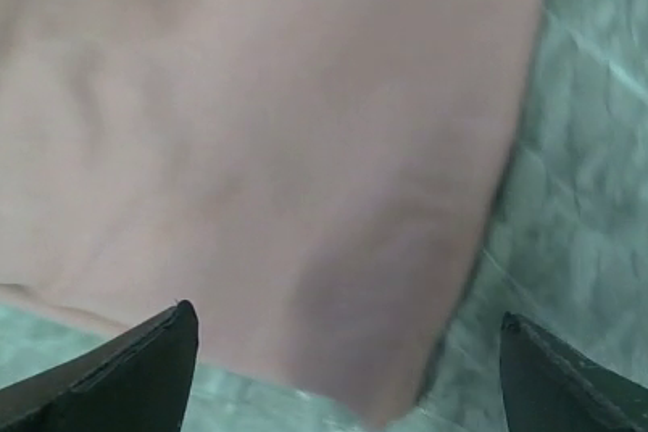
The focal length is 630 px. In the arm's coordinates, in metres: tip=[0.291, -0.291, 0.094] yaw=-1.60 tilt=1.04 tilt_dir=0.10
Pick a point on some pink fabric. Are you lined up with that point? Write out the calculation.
Pink fabric: at (218, 84)
Going straight down, the gripper lands at: (400, 331)
Error right in the picture ~ -0.071 m
Error up in the picture ~ 0.094 m
Picture right, in the arm's axes = (cos(yaw), sin(yaw)) = (cos(-1.60), sin(-1.60)) = (-0.029, -1.000)
Picture up, in the arm's axes = (-sin(yaw), cos(yaw)) = (1.000, -0.029)
Move = error right * picture right + error up * picture up = -0.071 * (-0.029, -1.000) + 0.094 * (1.000, -0.029) = (0.096, 0.068) m
Target = tip + move = (0.291, -0.291) + (0.096, 0.068) = (0.387, -0.223) m
Distance to move = sqrt(0.096**2 + 0.068**2) = 0.118 m
Lined up (within 0.02 m)? 0.118 >= 0.02, so no
